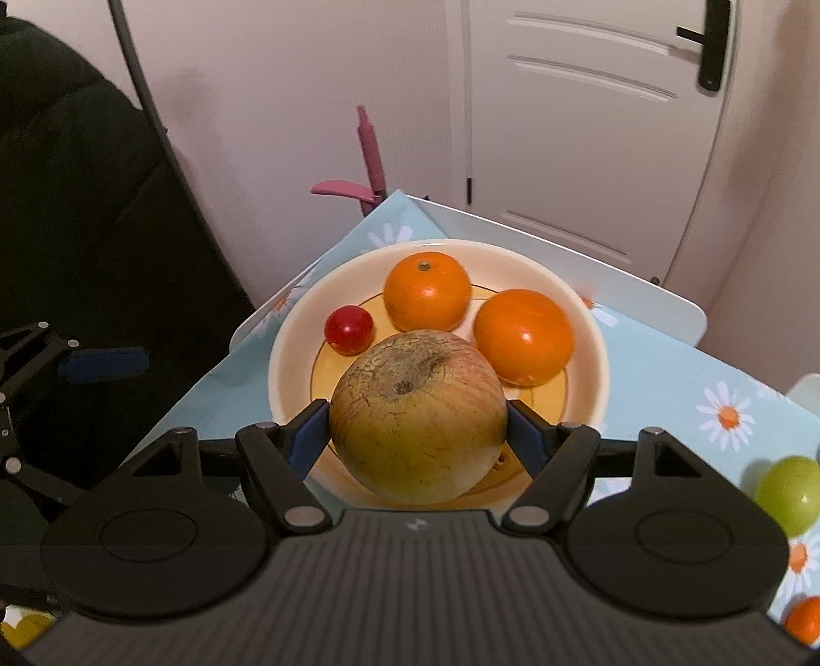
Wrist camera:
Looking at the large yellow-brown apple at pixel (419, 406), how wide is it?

6.0 cm

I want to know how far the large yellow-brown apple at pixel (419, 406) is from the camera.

11.4 cm

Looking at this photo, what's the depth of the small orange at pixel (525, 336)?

20.2 cm

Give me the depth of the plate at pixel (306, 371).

23.9 cm

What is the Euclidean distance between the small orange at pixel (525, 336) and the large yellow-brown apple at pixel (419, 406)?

10.7 cm

